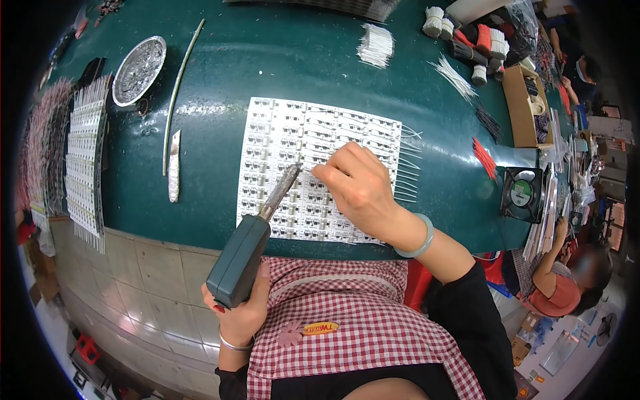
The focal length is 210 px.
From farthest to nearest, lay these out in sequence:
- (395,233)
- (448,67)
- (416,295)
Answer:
(416,295) > (448,67) > (395,233)

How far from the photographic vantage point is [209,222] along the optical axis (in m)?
0.265

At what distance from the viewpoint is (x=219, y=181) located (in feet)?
0.862

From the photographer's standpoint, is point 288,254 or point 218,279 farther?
point 288,254

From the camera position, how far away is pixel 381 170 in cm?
23.3

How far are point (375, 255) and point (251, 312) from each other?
0.213 m

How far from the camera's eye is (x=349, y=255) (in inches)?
12.55

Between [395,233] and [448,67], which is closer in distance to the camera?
[395,233]

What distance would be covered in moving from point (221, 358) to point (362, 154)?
0.406 metres

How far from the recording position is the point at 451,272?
27.3cm

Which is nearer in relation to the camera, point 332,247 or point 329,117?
point 329,117

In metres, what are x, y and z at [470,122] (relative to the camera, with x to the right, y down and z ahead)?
(0.298, -0.163, 0.329)

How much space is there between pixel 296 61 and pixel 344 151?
0.548ft

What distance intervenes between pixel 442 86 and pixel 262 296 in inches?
17.64

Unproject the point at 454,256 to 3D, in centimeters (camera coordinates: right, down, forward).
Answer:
(20.0, 8.8, 26.9)

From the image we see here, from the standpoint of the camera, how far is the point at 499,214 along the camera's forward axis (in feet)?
1.227

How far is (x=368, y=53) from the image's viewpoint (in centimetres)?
26.6

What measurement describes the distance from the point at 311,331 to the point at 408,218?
191 mm

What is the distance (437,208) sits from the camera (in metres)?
0.334

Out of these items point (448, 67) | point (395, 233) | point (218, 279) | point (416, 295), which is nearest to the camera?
point (218, 279)

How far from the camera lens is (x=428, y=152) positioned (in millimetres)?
314

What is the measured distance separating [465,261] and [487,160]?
231mm

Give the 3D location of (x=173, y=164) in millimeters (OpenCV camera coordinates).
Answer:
(-226, -54, 237)
